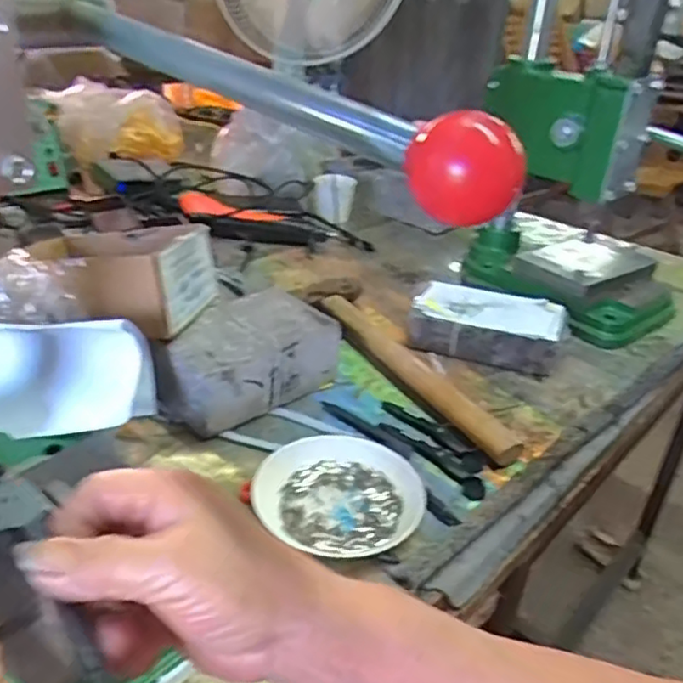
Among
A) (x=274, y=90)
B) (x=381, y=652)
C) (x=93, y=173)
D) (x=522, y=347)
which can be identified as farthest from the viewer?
(x=274, y=90)

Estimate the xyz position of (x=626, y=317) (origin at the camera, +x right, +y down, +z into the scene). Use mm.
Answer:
(304, -26, 703)

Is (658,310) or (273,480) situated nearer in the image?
(273,480)

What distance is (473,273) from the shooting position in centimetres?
82.0

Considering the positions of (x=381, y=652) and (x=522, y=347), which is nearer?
(x=381, y=652)

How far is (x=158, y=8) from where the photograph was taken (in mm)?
1491

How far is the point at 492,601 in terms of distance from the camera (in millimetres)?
456

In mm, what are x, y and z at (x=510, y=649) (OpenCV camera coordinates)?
(69, 126, 269)

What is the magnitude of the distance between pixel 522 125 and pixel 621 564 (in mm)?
685

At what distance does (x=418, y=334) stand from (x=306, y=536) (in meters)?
0.285

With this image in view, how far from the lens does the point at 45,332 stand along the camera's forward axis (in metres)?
0.491

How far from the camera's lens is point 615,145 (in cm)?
68.5

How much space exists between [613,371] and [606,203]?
0.640 feet

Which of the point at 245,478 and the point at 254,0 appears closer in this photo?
the point at 245,478

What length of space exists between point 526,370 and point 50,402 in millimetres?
429

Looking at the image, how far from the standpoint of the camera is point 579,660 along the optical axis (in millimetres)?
280

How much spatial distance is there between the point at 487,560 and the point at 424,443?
117 mm

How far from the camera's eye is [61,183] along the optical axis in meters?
0.930

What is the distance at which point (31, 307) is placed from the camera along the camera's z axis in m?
0.512

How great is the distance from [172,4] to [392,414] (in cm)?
124.2

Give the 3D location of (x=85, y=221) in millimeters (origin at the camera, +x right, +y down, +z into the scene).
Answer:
(-327, -154, 843)

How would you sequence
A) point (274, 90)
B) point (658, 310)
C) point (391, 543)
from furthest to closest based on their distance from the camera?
point (274, 90), point (658, 310), point (391, 543)

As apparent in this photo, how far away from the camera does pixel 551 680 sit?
259 mm
